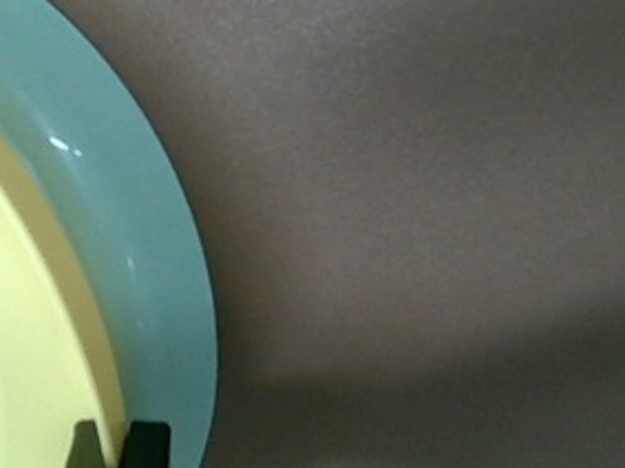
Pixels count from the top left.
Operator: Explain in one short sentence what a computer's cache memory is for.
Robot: It keeps frequently used data close to the processor so it can be reached faster.
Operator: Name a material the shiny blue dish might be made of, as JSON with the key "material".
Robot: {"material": "glazed ceramic or plastic"}
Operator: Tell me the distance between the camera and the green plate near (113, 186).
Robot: 155 mm.
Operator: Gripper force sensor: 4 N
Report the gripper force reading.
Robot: It reads 4 N.
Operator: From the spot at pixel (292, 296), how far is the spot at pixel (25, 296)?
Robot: 54 mm.
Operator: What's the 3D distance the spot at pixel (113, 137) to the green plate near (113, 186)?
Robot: 10 mm.
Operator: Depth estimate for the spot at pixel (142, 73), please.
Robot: 168 mm.
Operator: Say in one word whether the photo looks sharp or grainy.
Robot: Grainy
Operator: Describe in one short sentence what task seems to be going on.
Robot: The gripper seems to be picking up or placing a yellow dish that overlaps a blue one.
